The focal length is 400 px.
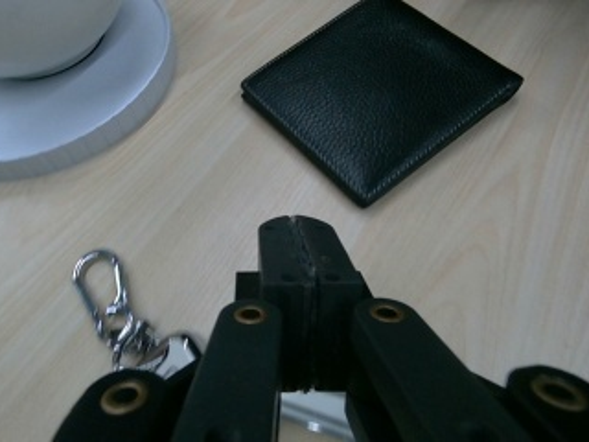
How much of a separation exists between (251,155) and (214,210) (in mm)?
38

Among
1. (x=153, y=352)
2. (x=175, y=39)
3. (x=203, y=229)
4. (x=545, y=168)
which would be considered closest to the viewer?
(x=153, y=352)

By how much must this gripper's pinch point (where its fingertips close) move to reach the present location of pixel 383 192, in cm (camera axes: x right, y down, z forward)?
(4.1, -2.1, 7.5)

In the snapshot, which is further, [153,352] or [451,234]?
[451,234]

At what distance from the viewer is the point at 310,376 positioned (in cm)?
8.0

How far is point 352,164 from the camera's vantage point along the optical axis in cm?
19.3

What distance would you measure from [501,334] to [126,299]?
0.510 ft

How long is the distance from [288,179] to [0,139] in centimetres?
15.0

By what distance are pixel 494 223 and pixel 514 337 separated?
0.05 m

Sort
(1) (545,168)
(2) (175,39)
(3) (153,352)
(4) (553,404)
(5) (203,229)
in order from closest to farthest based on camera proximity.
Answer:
(4) (553,404) → (3) (153,352) → (5) (203,229) → (1) (545,168) → (2) (175,39)

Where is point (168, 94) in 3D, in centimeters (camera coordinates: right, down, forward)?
(-7.5, -7.4, 23.0)

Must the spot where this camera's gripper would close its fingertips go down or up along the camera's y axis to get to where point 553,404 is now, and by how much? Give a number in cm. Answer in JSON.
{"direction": "down", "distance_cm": 1.8}

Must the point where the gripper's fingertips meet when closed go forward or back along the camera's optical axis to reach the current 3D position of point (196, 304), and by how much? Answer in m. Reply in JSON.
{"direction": "forward", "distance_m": 0.054}

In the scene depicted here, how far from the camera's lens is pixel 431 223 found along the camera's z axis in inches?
7.56

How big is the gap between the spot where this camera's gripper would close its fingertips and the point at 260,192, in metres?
0.09

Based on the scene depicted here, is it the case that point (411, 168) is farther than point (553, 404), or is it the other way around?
point (411, 168)

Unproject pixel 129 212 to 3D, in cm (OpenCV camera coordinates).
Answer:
(-8.1, -0.4, 19.0)

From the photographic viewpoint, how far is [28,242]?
0.592ft

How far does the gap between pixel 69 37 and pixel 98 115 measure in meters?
0.04

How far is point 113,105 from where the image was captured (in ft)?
0.68

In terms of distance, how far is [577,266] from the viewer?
0.18m

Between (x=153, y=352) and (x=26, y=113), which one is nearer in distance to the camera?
(x=153, y=352)

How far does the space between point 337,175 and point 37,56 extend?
0.15 meters

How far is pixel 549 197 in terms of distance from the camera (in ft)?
0.66

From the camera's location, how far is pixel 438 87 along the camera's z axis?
8.51 inches

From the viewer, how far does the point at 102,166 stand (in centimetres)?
20.3

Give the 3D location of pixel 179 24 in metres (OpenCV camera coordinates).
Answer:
(-0.078, -0.133, 0.264)
